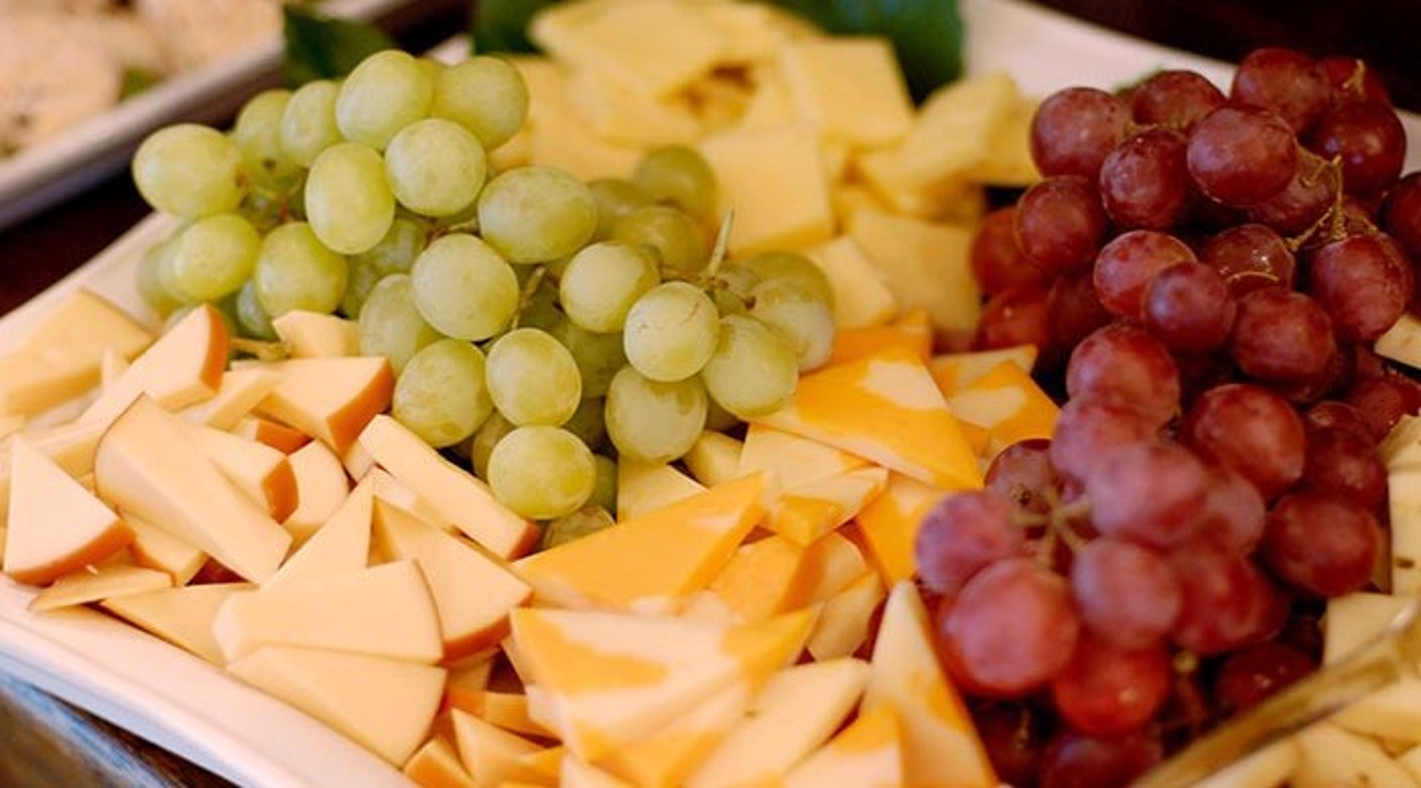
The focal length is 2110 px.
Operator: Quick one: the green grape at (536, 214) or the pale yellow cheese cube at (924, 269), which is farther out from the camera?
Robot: The pale yellow cheese cube.
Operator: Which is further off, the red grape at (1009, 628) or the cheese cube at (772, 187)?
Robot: The cheese cube.
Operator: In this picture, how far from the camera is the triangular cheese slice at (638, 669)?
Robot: 35.7 centimetres.
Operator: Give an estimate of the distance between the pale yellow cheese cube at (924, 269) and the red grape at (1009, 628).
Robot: 17.8 centimetres.
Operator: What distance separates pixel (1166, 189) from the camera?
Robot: 39.6 centimetres.
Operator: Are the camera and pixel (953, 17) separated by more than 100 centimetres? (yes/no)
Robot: No.
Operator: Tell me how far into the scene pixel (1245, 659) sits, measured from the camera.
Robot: 35.3 centimetres.
